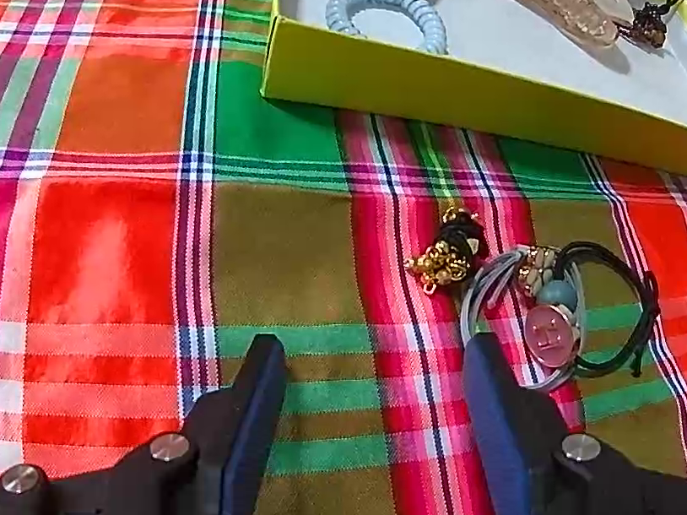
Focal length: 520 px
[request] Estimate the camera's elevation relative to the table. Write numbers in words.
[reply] thirteen centimetres
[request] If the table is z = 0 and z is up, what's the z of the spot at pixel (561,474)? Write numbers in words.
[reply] six centimetres
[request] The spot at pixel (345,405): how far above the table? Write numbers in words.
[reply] zero centimetres
